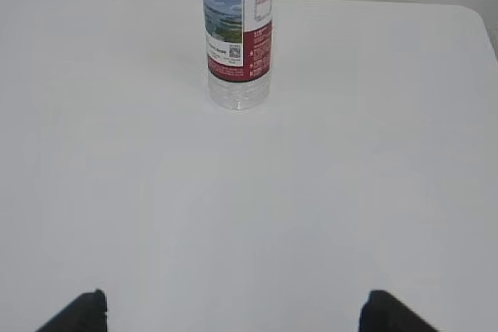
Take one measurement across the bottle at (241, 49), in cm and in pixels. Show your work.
Real size ≈ 6.0 cm
Edges: (207, 49), (271, 49)
Size in pixels = 271 − 207 = 64 px
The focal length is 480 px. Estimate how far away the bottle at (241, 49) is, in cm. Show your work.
Depth = focal length × real size ÷ size in pixels = 480 × 6.0 ÷ 64 = 45.0 cm
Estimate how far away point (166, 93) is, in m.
0.503
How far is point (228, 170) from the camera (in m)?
0.436
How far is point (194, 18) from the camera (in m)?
0.587
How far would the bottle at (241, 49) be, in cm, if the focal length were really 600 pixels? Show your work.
Depth = focal length × real size ÷ size in pixels = 600 × 6.0 ÷ 64 = 56.2 cm
